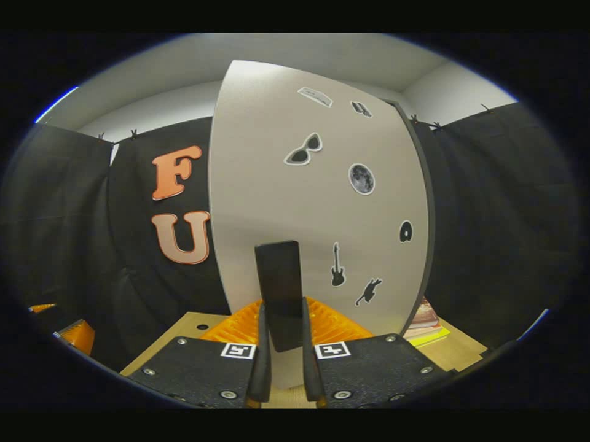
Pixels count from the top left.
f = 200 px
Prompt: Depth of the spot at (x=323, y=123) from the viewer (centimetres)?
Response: 18.4 centimetres.

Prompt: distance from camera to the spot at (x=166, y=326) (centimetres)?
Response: 76.8 centimetres.

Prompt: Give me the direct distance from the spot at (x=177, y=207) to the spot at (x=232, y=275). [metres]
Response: 0.853 metres.

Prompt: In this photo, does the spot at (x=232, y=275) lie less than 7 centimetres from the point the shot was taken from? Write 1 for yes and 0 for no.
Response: 0

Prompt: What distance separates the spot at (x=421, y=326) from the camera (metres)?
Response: 0.520 metres.

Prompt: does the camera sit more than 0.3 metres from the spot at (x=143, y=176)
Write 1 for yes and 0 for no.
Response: 1

